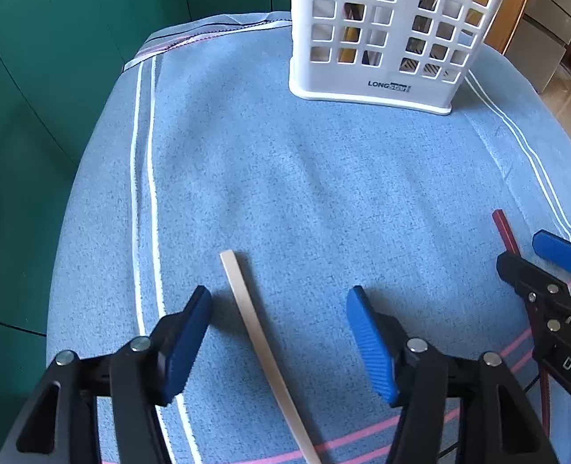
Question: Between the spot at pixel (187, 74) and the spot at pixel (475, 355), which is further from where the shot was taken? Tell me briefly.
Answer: The spot at pixel (187, 74), I'd say.

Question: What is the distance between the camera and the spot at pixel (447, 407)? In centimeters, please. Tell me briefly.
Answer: Close to 10.2 cm.

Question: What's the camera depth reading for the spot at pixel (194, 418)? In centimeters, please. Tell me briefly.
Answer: Roughly 10.1 cm from the viewpoint.

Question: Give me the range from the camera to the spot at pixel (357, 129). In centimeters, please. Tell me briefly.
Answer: The spot at pixel (357, 129) sits about 17.5 cm away.

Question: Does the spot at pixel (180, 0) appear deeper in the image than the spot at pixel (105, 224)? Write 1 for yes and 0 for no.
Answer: 1

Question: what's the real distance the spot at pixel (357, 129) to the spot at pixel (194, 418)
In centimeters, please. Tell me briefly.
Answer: Somewhere around 19.6 cm.

